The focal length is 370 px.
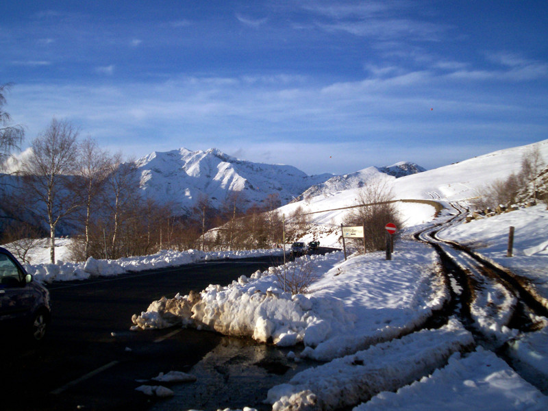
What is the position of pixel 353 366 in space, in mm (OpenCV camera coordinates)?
(1138, 2319, 5250)

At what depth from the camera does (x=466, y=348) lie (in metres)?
6.28

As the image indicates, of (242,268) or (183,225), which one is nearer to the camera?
(242,268)

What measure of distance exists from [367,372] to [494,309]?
5.59m

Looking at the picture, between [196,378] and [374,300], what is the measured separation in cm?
545

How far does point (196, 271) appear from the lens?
2019cm

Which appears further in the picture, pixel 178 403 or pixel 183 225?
pixel 183 225

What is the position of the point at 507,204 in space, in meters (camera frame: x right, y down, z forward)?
(29.52, -0.13, 46.22)

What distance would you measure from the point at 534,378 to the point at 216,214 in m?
52.0

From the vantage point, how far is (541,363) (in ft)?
18.3

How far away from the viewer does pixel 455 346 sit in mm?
6207

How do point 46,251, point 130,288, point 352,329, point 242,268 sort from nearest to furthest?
point 352,329, point 130,288, point 242,268, point 46,251

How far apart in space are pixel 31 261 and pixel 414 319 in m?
48.8

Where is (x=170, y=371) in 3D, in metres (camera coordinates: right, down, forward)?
(-1.58, 2.52, 5.55)

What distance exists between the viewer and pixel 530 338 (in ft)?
22.1

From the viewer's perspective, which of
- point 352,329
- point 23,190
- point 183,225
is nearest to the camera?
point 352,329

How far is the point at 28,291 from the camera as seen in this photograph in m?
6.57

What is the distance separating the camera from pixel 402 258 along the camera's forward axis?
58.7 feet

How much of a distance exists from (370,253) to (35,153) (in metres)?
24.2

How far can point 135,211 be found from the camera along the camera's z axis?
111 feet

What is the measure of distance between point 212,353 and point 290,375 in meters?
1.78

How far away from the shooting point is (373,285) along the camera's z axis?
11.2 m

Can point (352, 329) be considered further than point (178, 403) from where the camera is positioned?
Yes
